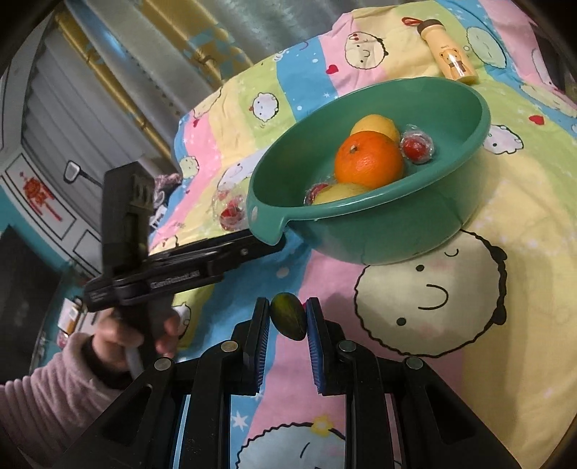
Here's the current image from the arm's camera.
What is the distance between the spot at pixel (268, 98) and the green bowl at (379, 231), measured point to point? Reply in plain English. They're about 50.3 cm apart.
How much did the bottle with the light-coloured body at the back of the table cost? Can't tell from the photo
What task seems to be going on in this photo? Gripping a small dark oval item
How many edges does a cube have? Twelve
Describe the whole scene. A black gripper reaches over a table covered with a pastel striped cloth printed with cartoon faces. A green container holding round fruit-like items stands on the cloth, with a bottle behind it. On the left, a person's hand in a pinkish sleeve holds a black device, and the room beyond looks tilted.
